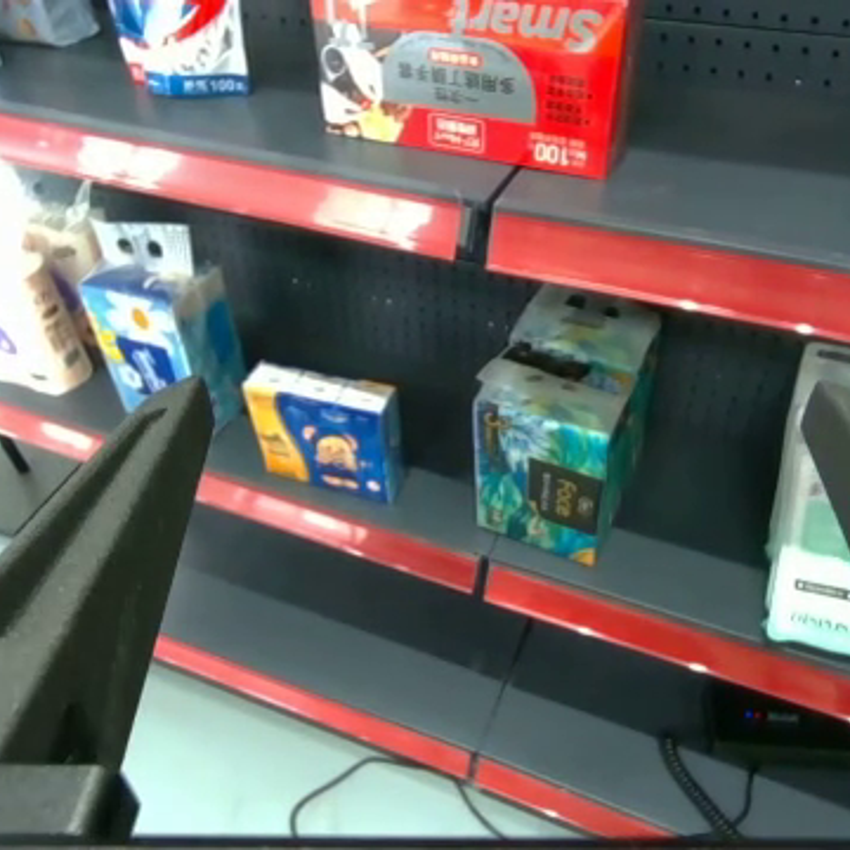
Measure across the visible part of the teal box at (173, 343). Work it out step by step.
Actual span ≈ 15.0 cm
Edge pixels: (106, 362), (234, 328)
Apparent span = √((234 − 106)² + (362 − 328)²) = 132 px
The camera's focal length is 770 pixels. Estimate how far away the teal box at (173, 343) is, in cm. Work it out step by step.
Distance = focal length × actual span / apparent span = 770 × 15.0 / 132 = 87.5 cm
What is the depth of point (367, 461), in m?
0.811
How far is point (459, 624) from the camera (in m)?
1.137
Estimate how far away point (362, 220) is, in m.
0.566
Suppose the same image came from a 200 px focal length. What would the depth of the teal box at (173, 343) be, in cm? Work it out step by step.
Distance = focal length × actual span / apparent span = 200 × 15.0 / 132 = 22.7 cm
